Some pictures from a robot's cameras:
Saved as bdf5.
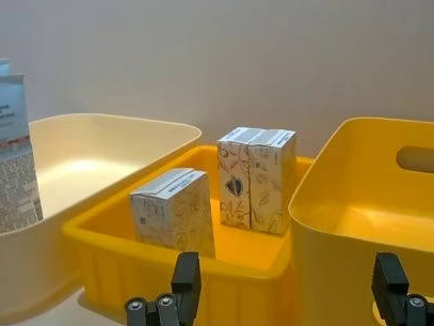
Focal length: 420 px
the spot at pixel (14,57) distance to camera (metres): 0.709
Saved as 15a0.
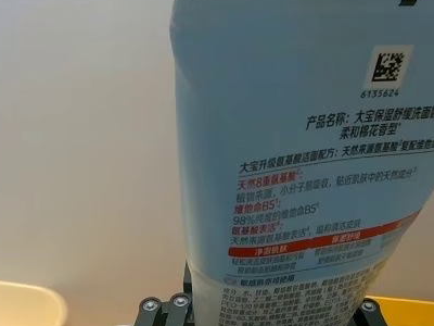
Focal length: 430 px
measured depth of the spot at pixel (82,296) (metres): 0.425
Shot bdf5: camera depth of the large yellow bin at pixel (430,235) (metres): 0.443
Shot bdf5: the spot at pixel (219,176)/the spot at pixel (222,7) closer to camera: spot at pixel (219,176)
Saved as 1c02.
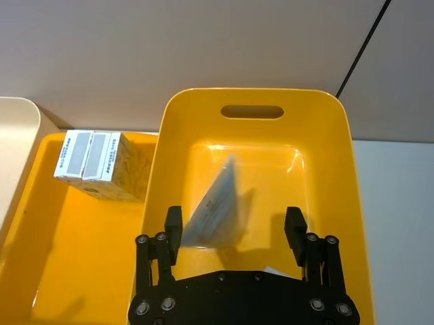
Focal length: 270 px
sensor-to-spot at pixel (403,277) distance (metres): 0.330
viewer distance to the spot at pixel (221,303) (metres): 0.111
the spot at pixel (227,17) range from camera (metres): 0.232
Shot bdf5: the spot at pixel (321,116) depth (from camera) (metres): 0.507
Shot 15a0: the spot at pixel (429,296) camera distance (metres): 0.368
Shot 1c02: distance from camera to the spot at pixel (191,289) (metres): 0.117
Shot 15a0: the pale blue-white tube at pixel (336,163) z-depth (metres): 0.079
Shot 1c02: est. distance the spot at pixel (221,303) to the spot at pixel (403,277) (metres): 0.330
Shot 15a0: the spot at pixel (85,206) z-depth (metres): 0.389
